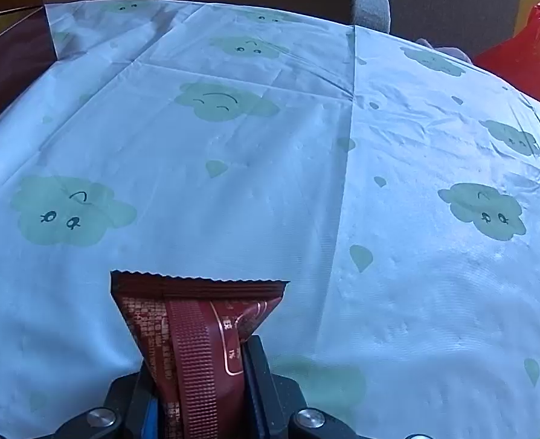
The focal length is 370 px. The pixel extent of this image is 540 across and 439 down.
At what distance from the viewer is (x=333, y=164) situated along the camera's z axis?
7.95 inches

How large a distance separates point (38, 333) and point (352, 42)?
13.99 inches

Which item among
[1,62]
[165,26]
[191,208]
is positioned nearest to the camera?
[191,208]

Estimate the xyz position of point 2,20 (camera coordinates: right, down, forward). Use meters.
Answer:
(-0.230, -0.192, 0.236)

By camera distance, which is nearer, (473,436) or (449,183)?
(473,436)

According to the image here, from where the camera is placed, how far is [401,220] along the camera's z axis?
180mm

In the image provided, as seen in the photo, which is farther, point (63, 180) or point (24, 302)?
point (63, 180)

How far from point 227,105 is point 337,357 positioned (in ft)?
0.559

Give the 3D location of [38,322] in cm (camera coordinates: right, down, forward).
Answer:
(-8.6, 3.9, 11.7)

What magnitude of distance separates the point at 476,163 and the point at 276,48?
0.189m

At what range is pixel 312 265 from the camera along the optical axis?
154mm

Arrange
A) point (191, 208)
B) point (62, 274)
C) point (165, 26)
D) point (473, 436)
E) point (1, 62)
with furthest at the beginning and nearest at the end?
point (165, 26) > point (1, 62) > point (191, 208) > point (62, 274) > point (473, 436)

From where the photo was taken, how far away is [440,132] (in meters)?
0.245

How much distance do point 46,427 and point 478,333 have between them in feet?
0.573

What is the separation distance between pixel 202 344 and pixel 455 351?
0.354 ft

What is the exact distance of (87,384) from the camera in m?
0.105

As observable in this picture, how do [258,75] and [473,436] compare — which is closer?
[473,436]

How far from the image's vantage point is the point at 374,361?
127 millimetres

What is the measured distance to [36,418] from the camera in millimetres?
92

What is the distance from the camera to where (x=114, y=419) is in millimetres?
67

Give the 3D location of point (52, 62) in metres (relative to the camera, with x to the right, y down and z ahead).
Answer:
(-0.180, -0.142, 0.261)

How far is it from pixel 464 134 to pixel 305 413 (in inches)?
9.83

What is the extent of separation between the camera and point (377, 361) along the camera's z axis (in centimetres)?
12.8
